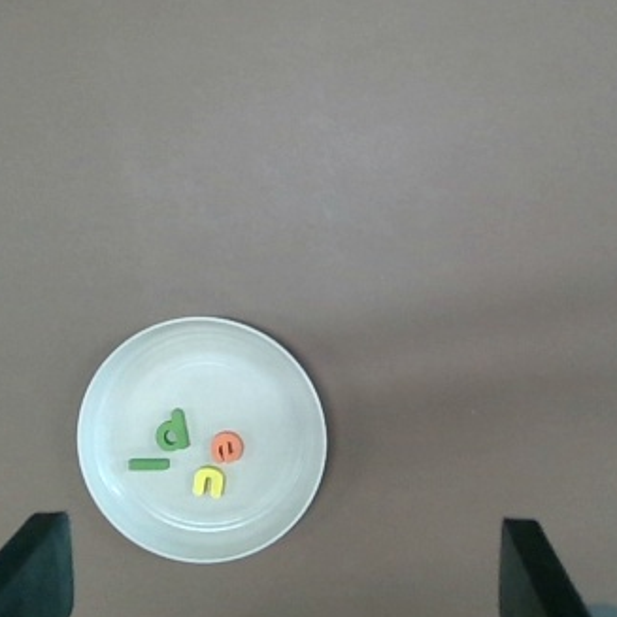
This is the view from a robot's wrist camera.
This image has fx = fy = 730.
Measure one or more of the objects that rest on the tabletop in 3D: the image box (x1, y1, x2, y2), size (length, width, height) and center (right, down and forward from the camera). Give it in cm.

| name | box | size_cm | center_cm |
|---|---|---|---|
| white plate | [77, 317, 326, 562] | [19.4, 19.3, 1.8] | [-8.5, 10.6, 60.4] |

